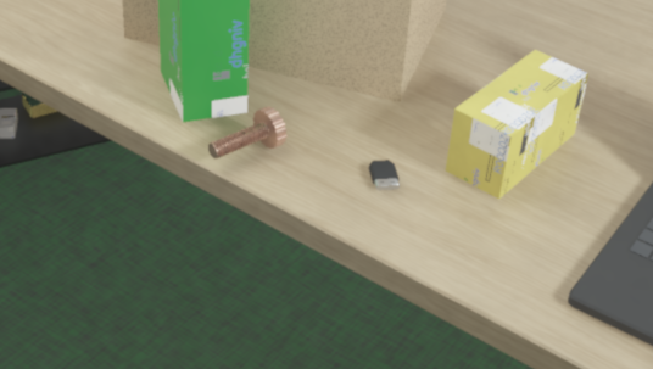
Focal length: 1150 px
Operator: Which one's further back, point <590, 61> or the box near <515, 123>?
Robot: point <590, 61>
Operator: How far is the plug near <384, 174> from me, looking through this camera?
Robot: around 41.1 inches
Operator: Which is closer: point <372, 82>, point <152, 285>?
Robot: point <372, 82>
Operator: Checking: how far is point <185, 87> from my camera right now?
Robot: around 42.4 inches
